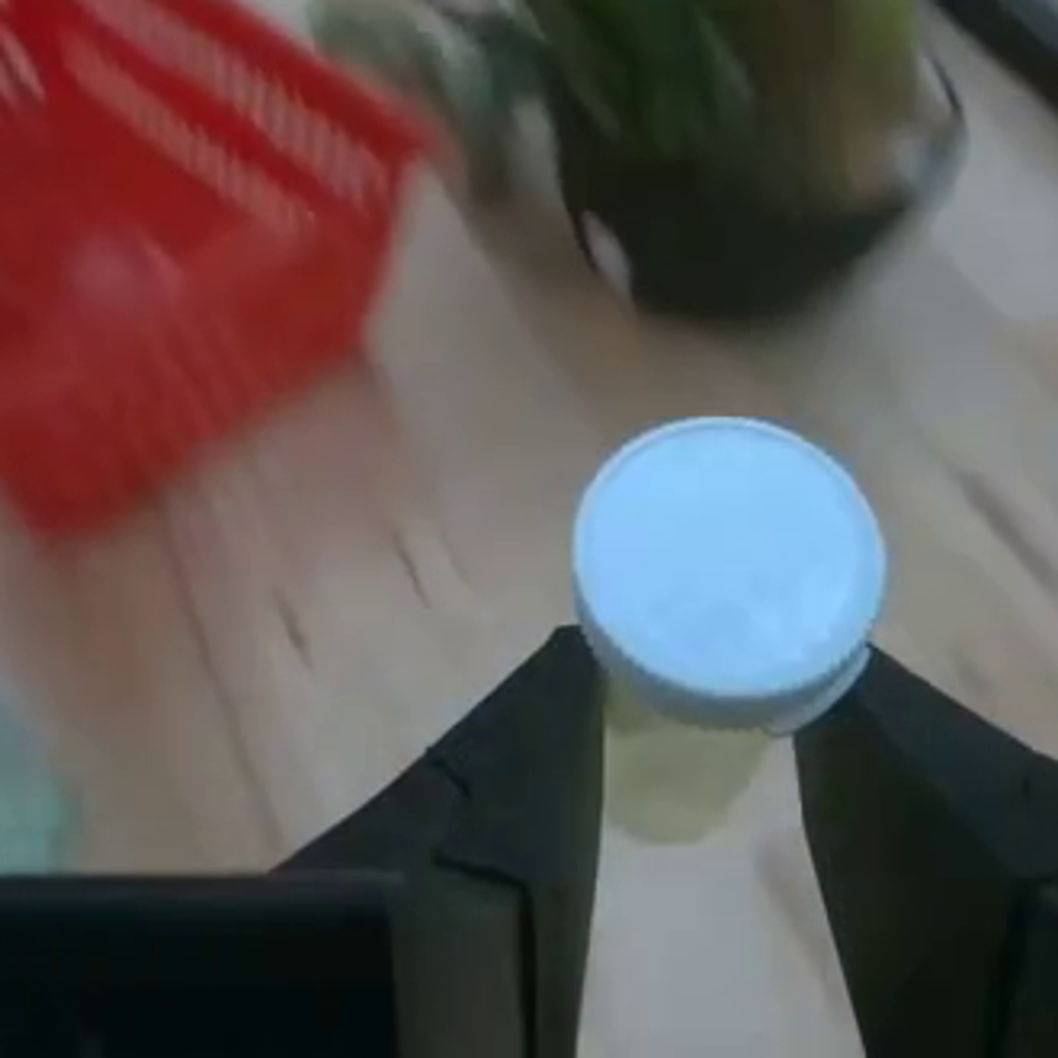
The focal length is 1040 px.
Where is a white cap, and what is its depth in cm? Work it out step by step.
Location: (729, 530)
Edges: (575, 573), (883, 573)
Apparent span = 883 - 575 = 308 px
True span: about 2.8 cm
Depth = focal length * true span / apparent span = 1040 * 2.8 / 308 = 9.5 cm
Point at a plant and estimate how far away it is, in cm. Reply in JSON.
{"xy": [700, 27], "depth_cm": 19.3}
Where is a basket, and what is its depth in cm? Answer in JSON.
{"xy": [52, 177], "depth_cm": 27.3}
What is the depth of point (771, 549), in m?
0.094
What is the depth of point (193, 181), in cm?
26.4
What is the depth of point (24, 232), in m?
0.260
